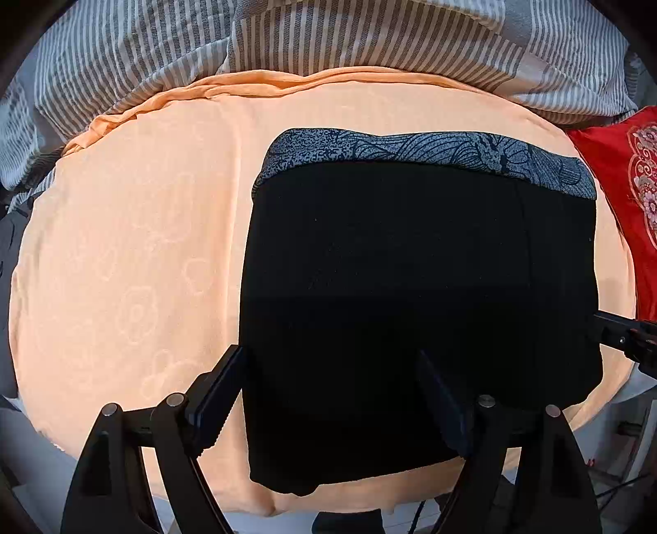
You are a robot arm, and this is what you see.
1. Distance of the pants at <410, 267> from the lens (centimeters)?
Its depth is about 10.9 cm.
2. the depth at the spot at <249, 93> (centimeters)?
Looks like 24.8 cm.
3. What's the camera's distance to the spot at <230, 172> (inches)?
About 8.7 in from the camera.
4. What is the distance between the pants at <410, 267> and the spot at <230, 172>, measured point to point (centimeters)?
approx 20.0 cm
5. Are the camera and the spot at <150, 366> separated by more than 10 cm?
yes
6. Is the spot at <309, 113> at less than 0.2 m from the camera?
no
